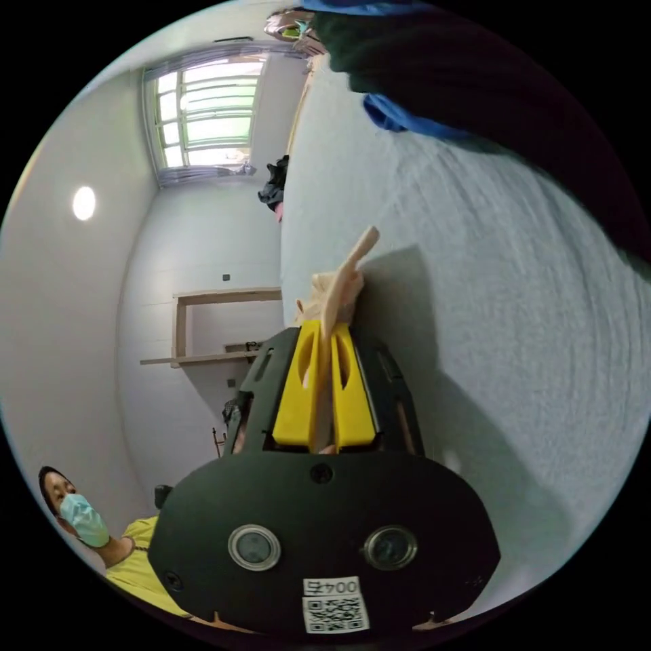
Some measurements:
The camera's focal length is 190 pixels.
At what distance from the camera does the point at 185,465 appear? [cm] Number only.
182
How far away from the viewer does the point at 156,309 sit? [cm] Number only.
227
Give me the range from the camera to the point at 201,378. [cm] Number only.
223
